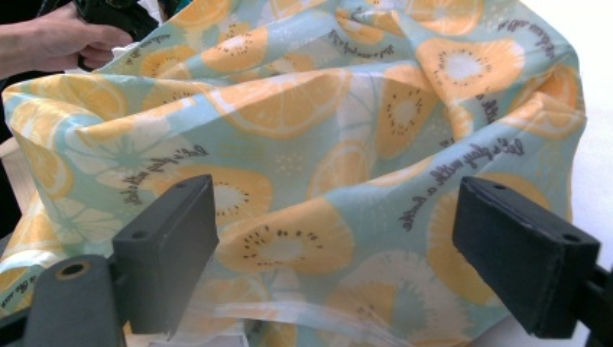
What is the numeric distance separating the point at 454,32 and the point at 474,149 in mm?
86

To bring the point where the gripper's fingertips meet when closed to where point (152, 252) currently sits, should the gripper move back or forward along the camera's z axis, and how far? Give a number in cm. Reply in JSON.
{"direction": "back", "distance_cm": 4.8}

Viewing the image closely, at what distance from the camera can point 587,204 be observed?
0.174m

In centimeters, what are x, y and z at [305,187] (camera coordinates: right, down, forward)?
(0.0, 0.6, 13.7)

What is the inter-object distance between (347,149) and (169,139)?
70mm

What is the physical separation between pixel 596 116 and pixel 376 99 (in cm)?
18.9

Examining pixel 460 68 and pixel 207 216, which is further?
pixel 460 68

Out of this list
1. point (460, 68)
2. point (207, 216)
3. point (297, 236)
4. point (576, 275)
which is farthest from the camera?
point (460, 68)

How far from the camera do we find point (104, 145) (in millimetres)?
116

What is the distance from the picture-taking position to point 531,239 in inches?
2.63

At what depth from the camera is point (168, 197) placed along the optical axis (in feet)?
0.272

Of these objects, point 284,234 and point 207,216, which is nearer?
point 207,216

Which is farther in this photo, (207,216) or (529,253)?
(207,216)

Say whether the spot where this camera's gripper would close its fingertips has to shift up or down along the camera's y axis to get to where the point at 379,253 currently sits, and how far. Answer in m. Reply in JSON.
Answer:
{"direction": "down", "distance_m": 0.024}

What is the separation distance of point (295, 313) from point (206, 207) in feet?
0.236

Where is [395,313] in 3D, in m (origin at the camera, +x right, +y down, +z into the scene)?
(0.036, 0.056, 0.125)

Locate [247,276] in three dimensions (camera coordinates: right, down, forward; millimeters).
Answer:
(-26, 46, 139)

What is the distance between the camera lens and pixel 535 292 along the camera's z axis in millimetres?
67

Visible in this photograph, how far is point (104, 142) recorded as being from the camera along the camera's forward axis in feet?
0.380

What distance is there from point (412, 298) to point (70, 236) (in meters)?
0.173

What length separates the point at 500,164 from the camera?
111 mm

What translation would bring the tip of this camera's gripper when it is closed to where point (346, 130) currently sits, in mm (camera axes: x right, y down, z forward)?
(8, -24, 19)

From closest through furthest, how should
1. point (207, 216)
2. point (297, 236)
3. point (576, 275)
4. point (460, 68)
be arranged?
point (576, 275) → point (207, 216) → point (297, 236) → point (460, 68)

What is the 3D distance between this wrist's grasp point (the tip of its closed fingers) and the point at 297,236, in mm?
21

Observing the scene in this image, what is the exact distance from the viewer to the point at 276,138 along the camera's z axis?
0.415ft

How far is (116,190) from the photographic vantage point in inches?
4.95

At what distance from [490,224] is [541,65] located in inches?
3.53
